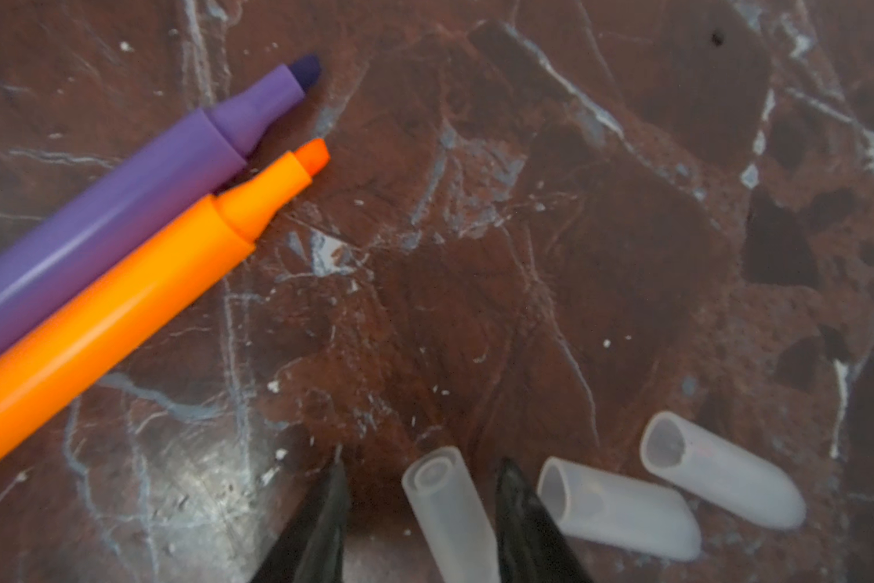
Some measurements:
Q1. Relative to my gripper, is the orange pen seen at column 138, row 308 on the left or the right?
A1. Left

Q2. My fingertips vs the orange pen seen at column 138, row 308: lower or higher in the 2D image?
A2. Lower

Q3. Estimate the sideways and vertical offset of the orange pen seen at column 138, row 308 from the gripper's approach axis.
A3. Left 5.8 cm; up 4.0 cm

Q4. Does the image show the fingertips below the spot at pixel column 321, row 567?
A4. No

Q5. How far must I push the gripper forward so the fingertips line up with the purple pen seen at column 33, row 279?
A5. 0.8 cm

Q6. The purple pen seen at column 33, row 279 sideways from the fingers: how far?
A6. Left 7.6 cm

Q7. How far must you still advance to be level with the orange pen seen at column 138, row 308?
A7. 0.8 cm

